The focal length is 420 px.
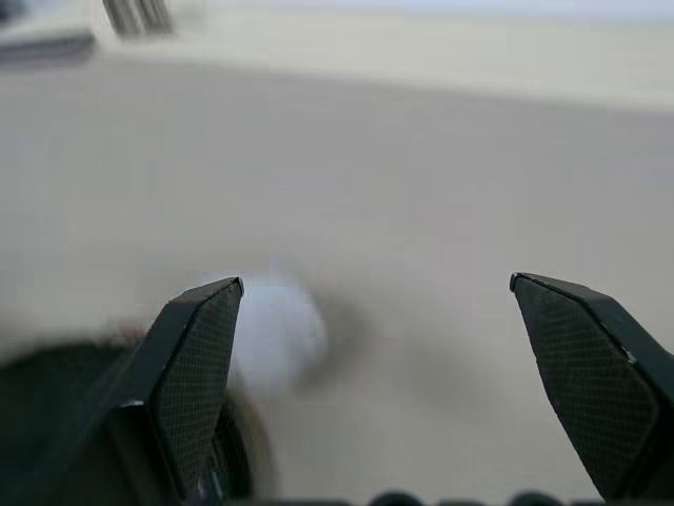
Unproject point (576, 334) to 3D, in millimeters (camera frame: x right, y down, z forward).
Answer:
(46, 15, 78)

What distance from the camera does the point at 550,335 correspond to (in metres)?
0.09

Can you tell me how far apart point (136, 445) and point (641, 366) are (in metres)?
0.08

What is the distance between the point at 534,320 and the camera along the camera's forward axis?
96 millimetres

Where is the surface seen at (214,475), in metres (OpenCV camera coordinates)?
(-0.048, 0.091, 0.167)

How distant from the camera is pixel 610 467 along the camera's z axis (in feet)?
0.22

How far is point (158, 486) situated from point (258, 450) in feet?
0.41

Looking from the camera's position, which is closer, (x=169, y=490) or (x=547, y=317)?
(x=169, y=490)

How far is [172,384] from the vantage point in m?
0.06

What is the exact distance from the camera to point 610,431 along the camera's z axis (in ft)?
0.22

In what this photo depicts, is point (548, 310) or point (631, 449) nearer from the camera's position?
point (631, 449)

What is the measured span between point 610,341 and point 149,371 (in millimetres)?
74

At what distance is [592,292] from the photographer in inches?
3.23

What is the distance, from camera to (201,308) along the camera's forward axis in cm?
7.8

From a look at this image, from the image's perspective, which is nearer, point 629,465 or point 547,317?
point 629,465

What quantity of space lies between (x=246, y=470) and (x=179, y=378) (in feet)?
0.41

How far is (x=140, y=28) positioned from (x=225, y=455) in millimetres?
603

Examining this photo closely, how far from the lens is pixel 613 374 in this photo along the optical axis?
0.07 m

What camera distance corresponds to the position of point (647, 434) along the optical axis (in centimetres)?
6.0

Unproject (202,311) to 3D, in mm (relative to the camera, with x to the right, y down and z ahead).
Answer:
(-24, 11, 77)
